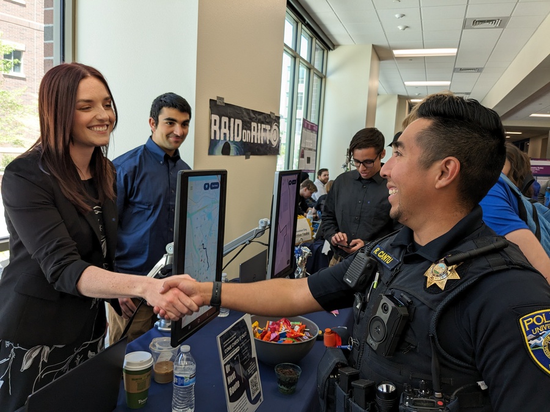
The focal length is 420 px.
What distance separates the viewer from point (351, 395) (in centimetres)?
101

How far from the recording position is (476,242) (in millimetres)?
1005

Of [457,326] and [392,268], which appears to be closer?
[457,326]

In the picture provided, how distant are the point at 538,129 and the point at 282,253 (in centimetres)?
1906

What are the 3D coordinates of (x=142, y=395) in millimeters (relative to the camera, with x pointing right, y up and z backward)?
(-358, -514, -1124)

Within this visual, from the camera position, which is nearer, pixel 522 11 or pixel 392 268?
pixel 392 268

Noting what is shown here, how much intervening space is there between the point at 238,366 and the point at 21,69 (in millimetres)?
2394

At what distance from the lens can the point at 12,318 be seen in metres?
1.24

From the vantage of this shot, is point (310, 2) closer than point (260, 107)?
No

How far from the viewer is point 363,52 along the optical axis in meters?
7.70

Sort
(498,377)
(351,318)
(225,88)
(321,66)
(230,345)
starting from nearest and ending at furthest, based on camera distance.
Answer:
(498,377)
(230,345)
(351,318)
(225,88)
(321,66)

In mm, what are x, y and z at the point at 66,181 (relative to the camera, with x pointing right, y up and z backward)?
(-671, 79, -1337)

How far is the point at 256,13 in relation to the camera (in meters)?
3.67

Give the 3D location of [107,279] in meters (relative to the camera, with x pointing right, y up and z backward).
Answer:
(-0.50, -0.22, -1.24)

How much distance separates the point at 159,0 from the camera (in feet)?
9.58

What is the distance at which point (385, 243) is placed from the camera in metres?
1.24

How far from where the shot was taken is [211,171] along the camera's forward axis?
113cm

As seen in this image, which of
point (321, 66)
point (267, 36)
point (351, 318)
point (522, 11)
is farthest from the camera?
point (321, 66)

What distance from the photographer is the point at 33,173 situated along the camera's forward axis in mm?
1278

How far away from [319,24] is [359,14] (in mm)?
807

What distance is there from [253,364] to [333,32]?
6836 millimetres

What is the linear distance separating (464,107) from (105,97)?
119cm

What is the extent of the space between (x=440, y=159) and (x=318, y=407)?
866 millimetres
